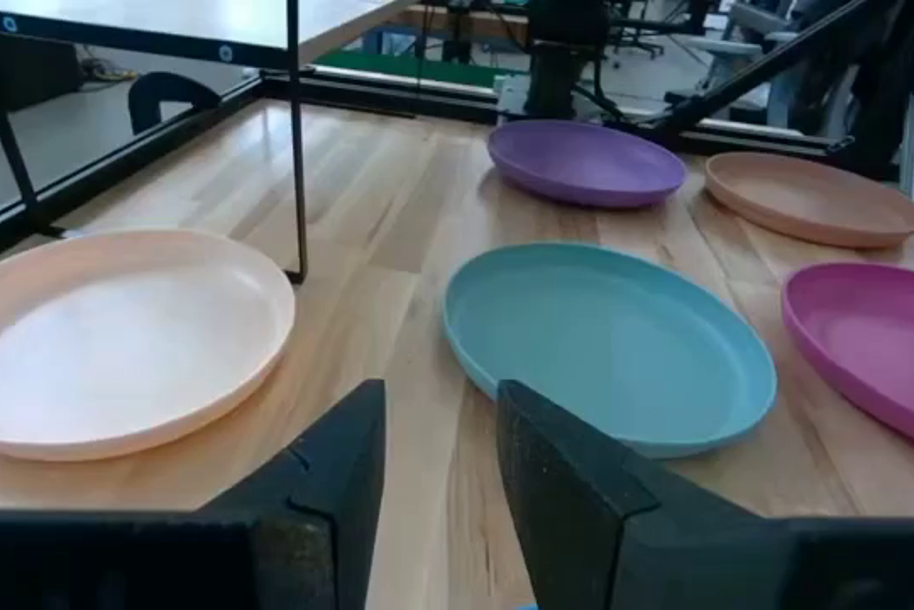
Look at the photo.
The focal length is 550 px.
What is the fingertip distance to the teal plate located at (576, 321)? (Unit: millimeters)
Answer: Looks like 262 millimeters.
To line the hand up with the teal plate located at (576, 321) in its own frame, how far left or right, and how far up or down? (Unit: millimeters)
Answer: To line the gripper up with the teal plate located at (576, 321) in its own frame, it should move 103 millimeters to the right and 71 millimeters down.
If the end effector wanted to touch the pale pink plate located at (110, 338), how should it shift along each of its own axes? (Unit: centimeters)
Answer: It's 17.2 centimeters to the left, 6.4 centimeters down and 18.6 centimeters forward.
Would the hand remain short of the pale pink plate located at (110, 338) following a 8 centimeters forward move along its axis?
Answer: Yes.
